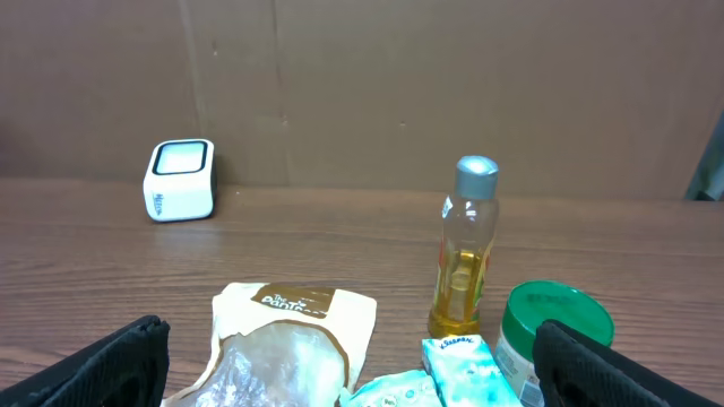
Aligning the TCP with the bottle at (471, 204) requires a shift to the right.
The bottle at (471, 204) lies ahead of the gripper tips, along the gripper axis, by 18.0 cm.
